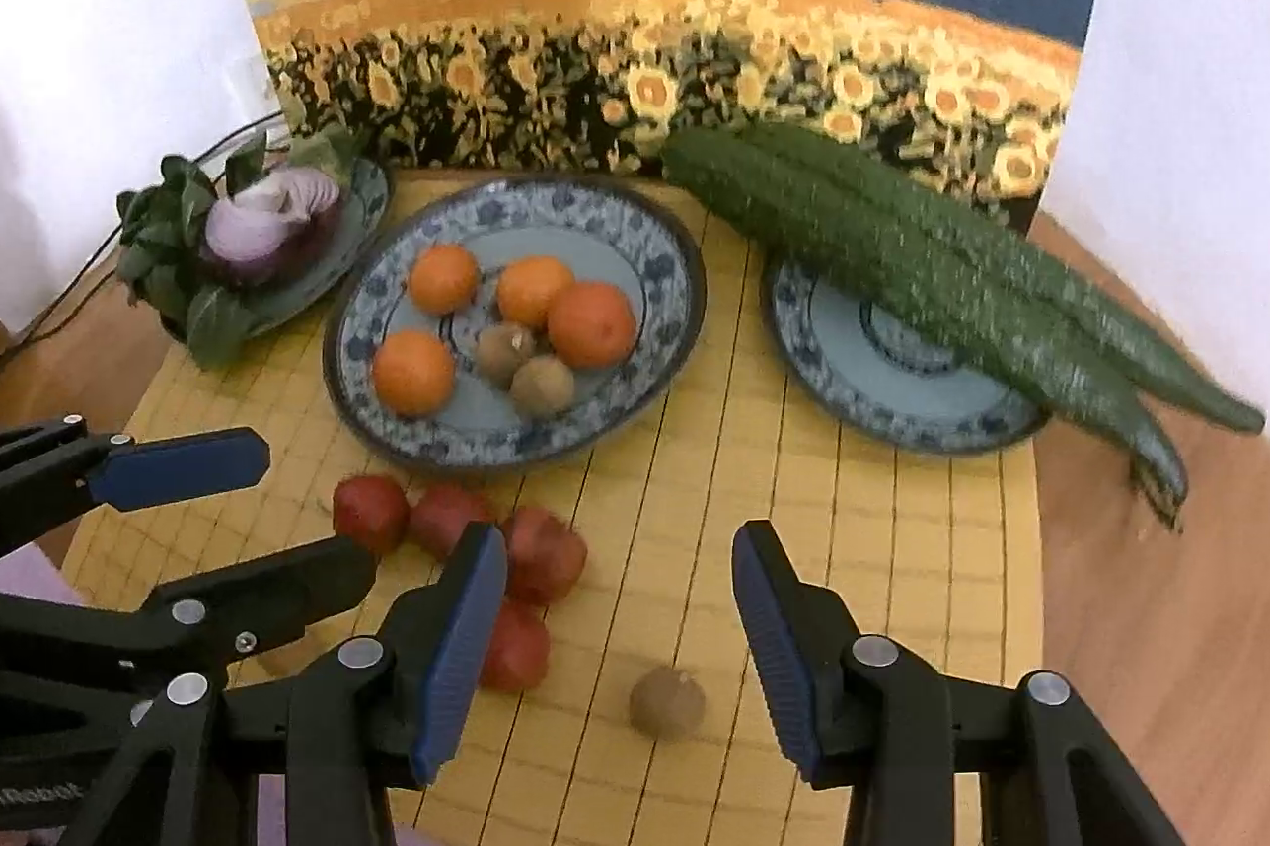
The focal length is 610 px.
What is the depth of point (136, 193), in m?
0.26
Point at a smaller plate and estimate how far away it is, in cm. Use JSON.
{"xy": [864, 365], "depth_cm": 24.0}
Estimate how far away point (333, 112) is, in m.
0.35
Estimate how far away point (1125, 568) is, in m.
0.18
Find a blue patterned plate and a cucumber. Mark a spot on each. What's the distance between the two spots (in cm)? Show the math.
Blue patterned plate: at (607, 232), depth ≈ 29.7 cm
Cucumber: at (991, 249), depth ≈ 21.5 cm
Difference across the image ≈ 16.2 cm
Depth difference = 29.7 − 21.5 = 8.2 cm
Straight-line distance = √(difference across the image² + depth difference²) = √(16.2² + 8.2²) = 18.2 cm
